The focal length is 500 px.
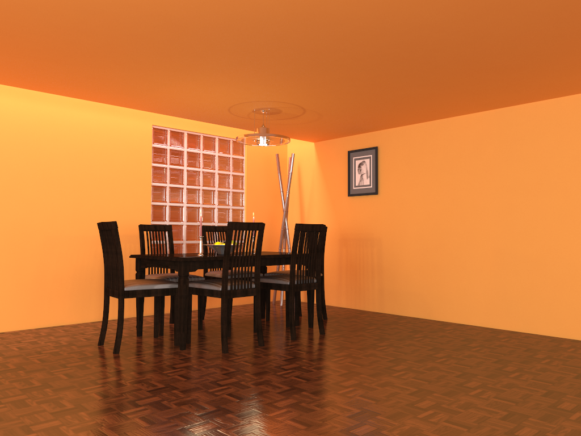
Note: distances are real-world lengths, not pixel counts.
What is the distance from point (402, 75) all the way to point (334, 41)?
71 cm

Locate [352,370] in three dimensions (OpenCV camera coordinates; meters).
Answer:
(0.33, 0.81, 2.67)

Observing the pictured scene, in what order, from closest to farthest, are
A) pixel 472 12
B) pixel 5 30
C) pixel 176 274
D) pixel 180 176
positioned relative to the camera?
pixel 472 12
pixel 5 30
pixel 176 274
pixel 180 176

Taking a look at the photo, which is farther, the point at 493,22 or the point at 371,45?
the point at 371,45

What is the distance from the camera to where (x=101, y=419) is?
195 cm

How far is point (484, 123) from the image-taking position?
402 centimetres

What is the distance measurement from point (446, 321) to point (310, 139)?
88.2 inches

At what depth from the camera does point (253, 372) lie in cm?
264

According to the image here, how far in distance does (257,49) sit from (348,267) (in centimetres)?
279

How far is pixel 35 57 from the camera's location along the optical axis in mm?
2839

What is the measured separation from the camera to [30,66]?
2.98 metres

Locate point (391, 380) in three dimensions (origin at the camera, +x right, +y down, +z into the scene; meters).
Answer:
(0.50, 0.80, 2.49)

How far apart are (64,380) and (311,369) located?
1.24 m

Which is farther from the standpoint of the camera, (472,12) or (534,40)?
(534,40)

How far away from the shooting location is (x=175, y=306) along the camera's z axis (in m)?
3.27

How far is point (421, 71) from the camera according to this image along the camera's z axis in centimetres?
306

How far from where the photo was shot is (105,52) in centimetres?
276

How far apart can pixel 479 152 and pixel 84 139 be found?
3215mm

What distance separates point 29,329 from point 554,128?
13.7 ft

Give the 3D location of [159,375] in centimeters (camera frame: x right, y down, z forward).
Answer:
(-67, 80, 257)

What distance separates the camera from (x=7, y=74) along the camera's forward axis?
3143 millimetres

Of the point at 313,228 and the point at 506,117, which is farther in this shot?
the point at 506,117

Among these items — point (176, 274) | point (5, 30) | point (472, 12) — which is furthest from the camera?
point (176, 274)
